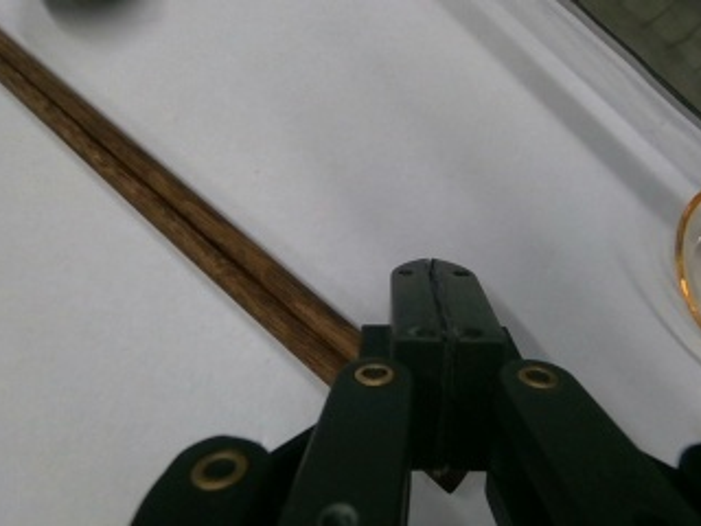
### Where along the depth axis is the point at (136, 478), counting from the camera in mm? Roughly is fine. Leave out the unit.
104

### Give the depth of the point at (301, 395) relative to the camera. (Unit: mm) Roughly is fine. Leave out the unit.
108

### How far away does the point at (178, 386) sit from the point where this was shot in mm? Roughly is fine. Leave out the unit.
110

